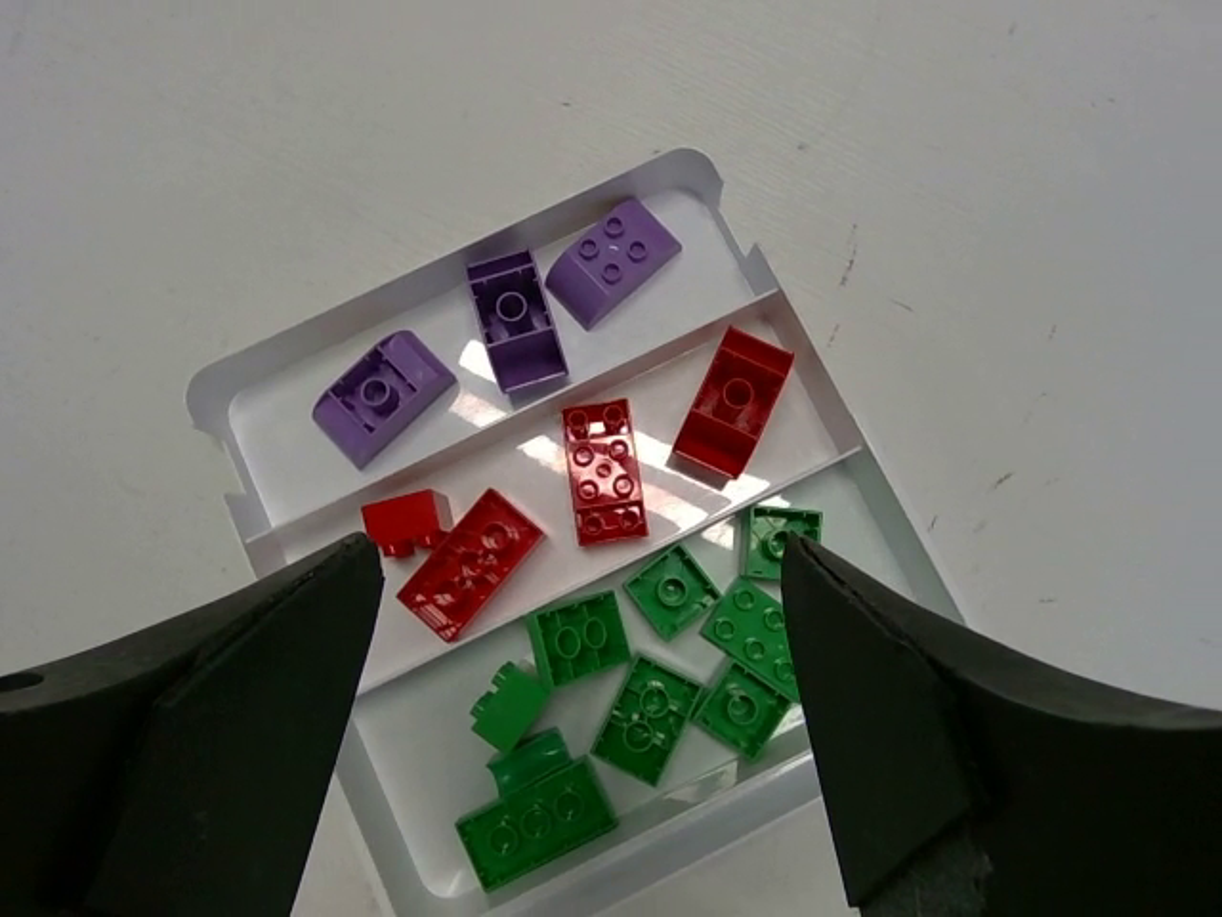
(1) Would a 6 centimetres slot accommodate the red lego located at (x=739, y=390) widthwise?
Solution: yes
(2) I'm about to grab the lilac brick located at (x=510, y=304). How wide is it?
Solution: 3.1 centimetres
(3) How long is the purple lego located at (x=396, y=381) please?
Solution: 6.1 centimetres
(4) What's the span of the red lego located at (x=739, y=390) along its longest direction?
Solution: 6.3 centimetres
